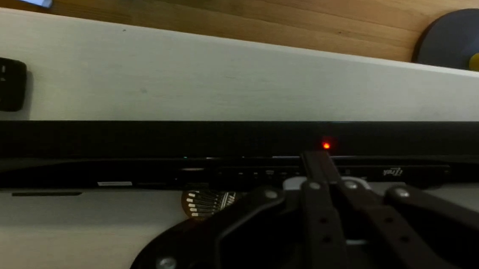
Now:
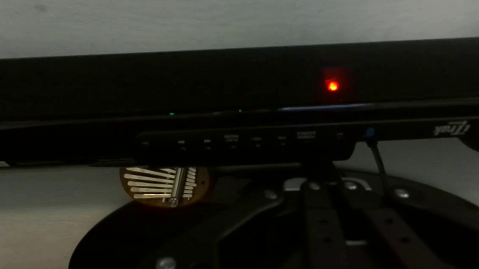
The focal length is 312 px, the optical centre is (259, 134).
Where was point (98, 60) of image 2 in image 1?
[186, 124]
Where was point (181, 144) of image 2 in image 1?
[240, 175]
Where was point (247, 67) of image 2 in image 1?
[276, 133]
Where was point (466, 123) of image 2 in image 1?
[400, 169]
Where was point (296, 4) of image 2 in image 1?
[303, 96]
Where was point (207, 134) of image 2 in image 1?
[256, 169]
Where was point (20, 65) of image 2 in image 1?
[138, 126]
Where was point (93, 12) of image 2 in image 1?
[176, 95]
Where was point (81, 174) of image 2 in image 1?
[149, 201]
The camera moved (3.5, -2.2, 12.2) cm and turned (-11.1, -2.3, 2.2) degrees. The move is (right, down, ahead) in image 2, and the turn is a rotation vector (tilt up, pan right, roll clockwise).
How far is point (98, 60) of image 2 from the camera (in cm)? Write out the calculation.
In image 1: (186, 124)
Lens distortion: small
With the camera's turn undone = (186, 124) rotated by (11.1, 2.3, -2.2) degrees = (196, 65)
Parallax in x = 196 - 98 = 98 px
Pixels from centre = 196 - 259 = -63 px
Depth = (focal length * move right - pixels from centre * move ahead) / parallax = (312 * 3.5 - (-63) * 12.2) / 98 = (1092 - (-768.6)) / 98 = 1860.6 / 98 = 19.0 cm
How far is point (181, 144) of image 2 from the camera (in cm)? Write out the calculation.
In image 1: (240, 175)
Lens distortion: small
With the camera's turn undone = (240, 175) rotated by (11.1, 2.3, -2.2) degrees = (253, 115)
Parallax in x = 253 - 181 = 72 px
Pixels from centre = 253 - 259 = -6 px
Depth = (focal length * move right - pixels from centre * move ahead) / parallax = (312 * 3.5 - (-6) * 12.2) / 72 = (1092 - (-73.2)) / 72 = 1165.2 / 72 = 16.2 cm
